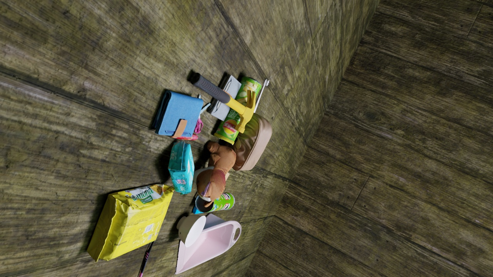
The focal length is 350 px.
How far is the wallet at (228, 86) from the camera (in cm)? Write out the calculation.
Edges: (234, 77), (214, 116)
Physical size parallel to the image plane ≈ 13.3 cm
Apparent size = √((234 − 214)² + (116 − 77)²) = 44 px
Distance = focal length × physical size ÷ apparent size = 350 × 13.3 ÷ 44 = 105.8 cm
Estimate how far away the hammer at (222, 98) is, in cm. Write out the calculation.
Edges: (191, 73), (244, 129)
Physical size parallel to the image plane ≈ 21.6 cm
Apparent size = √((244 − 191)² + (129 − 73)²) = 77 px
Distance = focal length × physical size ÷ apparent size = 350 × 21.6 ÷ 77 = 98.2 cm
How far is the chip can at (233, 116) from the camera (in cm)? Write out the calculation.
Edges: (254, 79), (223, 140)
Physical size parallel to the image plane ≈ 22.1 cm
Apparent size = √((254 − 223)² + (140 − 79)²) = 68 px
Distance = focal length × physical size ÷ apparent size = 350 × 22.1 ÷ 68 = 113.8 cm
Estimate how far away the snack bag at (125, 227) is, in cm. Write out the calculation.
Edges: (88, 253), (173, 188)
Physical size parallel to the image plane ≈ 26.4 cm
Apparent size = √((173 − 88)² + (253 − 188)²) = 107 px
Distance = focal length × physical size ÷ apparent size = 350 × 26.4 ÷ 107 = 86.4 cm
